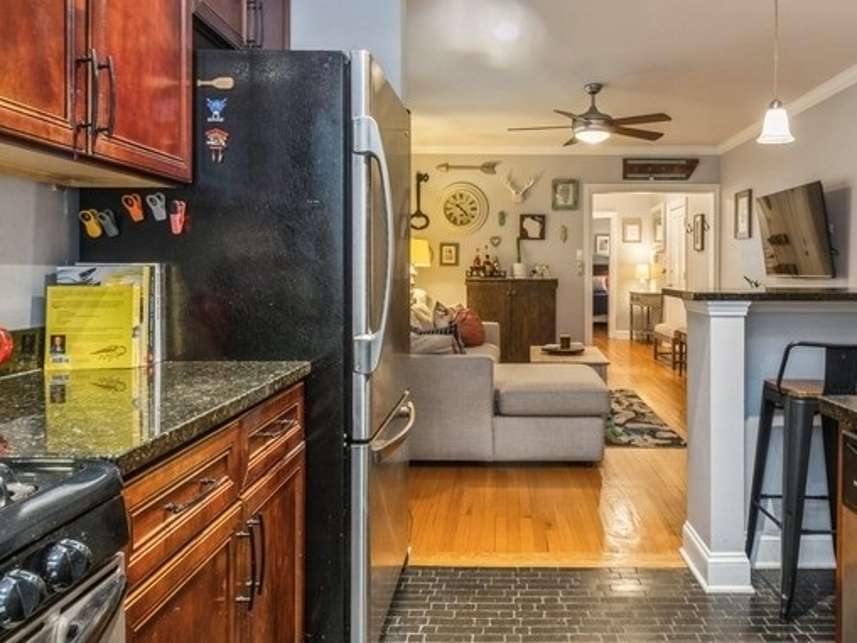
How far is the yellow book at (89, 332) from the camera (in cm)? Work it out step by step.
Edge pixels: (44, 327), (146, 327)
Physical span ≈ 25.8 cm
Span in the image = 146 − 44 = 102 px
Focal length ≈ 630 px
Distance = focal length × physical span / span in the image = 630 × 25.8 / 102 = 159.4 cm
